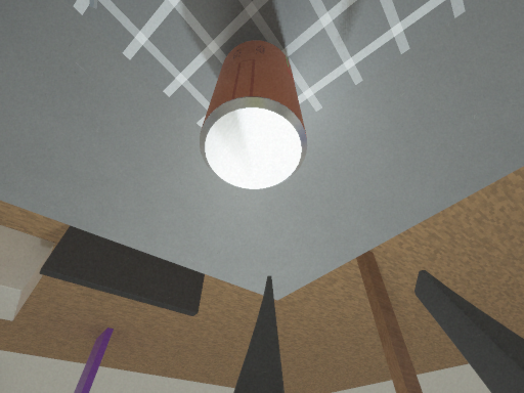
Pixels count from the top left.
**For alignment with the can, what lateral step should the arm take?**
Left 4.8 cm

**Should you shift left or right to be lined up with the surface at (462, 102)?**
Right

**How far is the can displaced vertically from the end effector's aim, in the end effector frame?**
Up 8.3 cm

**Is the surface at (249, 63) beyond where the jaws end up after a 10 cm advance along their pointing direction?**
No

**how much do we shift the wrist sideways to center the fingers on the surface at (249, 63)**
Left 5.1 cm

**how far is the surface at (50, 195) off the gripper centerline, left or right?**
Left 32.2 cm

**Along the approach vector, what's the offset from the TCP to the surface at (50, 195)?**
22.7 cm

